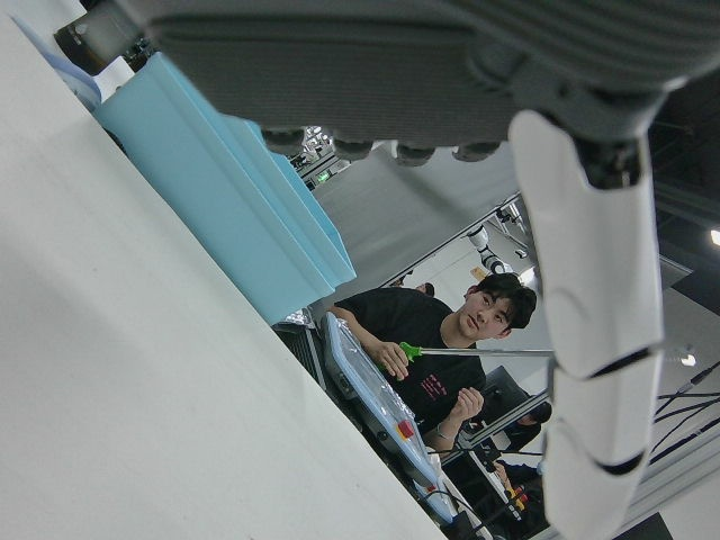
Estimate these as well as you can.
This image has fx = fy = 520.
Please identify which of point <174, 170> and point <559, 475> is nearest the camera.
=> point <559, 475>
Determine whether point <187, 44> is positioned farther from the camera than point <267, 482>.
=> no
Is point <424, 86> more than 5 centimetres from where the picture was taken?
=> yes
